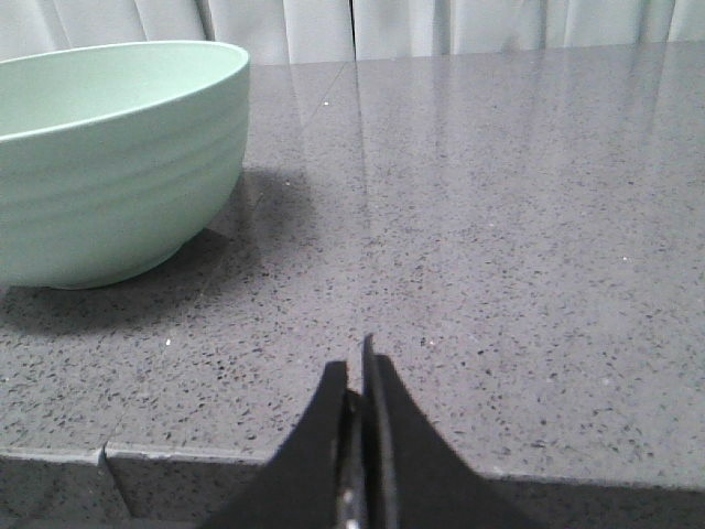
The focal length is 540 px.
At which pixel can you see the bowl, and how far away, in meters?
(111,166), 0.212 meters

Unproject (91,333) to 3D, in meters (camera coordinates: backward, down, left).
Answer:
(-0.249, 0.037, 0.117)

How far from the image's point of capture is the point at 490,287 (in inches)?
10.00

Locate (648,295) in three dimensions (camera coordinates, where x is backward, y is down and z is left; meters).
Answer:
(-0.238, 0.019, -0.130)

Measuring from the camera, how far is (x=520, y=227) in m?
0.300

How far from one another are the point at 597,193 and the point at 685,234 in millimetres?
60

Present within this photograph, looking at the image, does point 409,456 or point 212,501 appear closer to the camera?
point 409,456

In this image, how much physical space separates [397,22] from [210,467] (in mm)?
634

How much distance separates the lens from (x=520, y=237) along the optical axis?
291 mm

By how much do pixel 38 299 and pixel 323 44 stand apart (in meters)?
0.548

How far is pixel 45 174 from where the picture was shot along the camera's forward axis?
0.661 ft

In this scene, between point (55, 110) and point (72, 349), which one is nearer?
point (72, 349)

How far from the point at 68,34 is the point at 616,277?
2.583 ft

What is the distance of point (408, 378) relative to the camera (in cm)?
20.7

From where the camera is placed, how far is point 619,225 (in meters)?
0.292

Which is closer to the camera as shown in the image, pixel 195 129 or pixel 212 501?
pixel 212 501

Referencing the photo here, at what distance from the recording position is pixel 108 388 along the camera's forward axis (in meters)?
0.217

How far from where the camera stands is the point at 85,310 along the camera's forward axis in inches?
10.44
